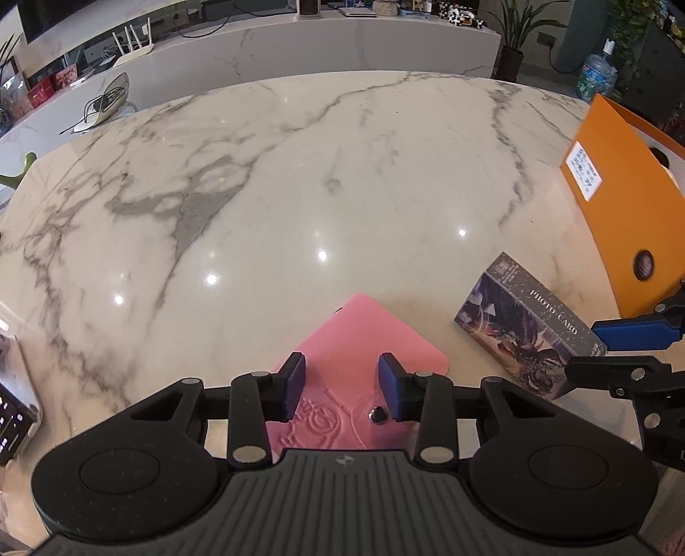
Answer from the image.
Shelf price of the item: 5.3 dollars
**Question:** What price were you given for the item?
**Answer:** 5.3 dollars

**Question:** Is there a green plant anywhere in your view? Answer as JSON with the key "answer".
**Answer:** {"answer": "yes"}

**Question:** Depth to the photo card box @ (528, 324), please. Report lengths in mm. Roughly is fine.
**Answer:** 146

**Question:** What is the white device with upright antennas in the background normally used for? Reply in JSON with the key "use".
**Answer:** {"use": "providing a wireless internet connection"}

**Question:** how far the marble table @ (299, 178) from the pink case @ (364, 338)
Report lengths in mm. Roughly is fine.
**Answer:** 181

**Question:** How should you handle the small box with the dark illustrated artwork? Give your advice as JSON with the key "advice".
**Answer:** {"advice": "Grip it gently by its sides so that the cardboard isn't crushed or creased."}

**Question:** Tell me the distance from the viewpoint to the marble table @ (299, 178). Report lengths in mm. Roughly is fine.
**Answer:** 276

